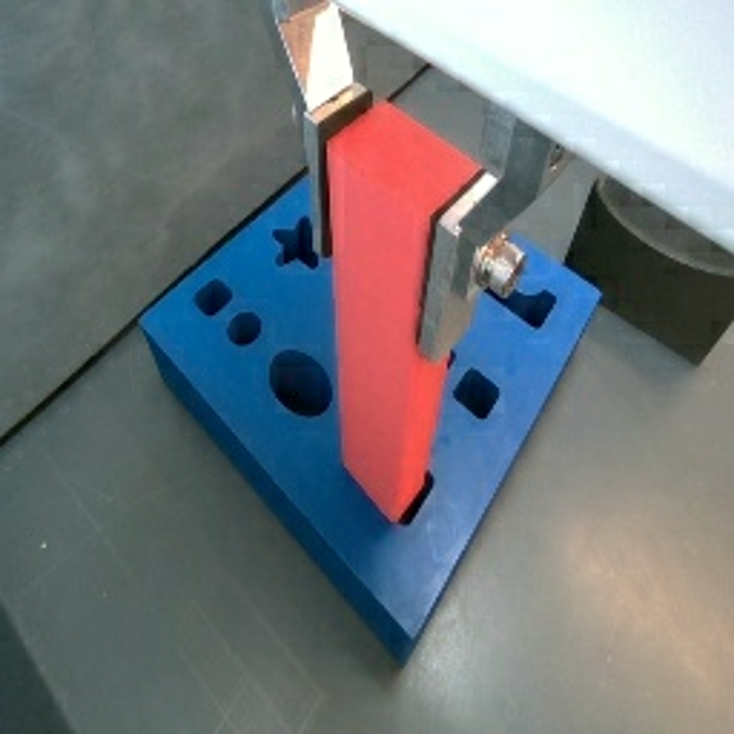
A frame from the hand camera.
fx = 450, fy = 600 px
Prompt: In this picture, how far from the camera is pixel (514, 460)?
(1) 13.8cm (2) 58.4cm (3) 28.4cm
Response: (3) 28.4cm

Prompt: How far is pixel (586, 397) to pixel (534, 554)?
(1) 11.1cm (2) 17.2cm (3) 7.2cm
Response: (1) 11.1cm

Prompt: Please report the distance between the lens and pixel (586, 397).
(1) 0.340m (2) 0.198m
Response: (1) 0.340m

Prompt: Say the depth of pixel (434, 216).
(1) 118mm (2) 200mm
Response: (1) 118mm

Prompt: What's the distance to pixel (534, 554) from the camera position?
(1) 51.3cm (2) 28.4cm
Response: (2) 28.4cm

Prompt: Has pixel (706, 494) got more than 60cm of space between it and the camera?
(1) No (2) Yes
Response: (1) No

